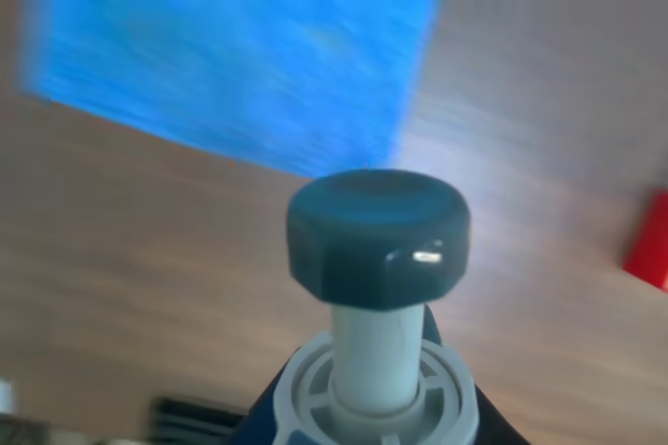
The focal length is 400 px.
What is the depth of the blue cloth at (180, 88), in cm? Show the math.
True size: about 31.2 cm
Opposite edges: (27, 88), (408, 88)
Apparent size = 408 - 27 = 381 px
Depth = focal length * true size / apparent size = 400 * 31.2 / 381 = 32.8 cm
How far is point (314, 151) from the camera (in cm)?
34.7
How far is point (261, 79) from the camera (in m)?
0.331
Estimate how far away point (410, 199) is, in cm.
6.8
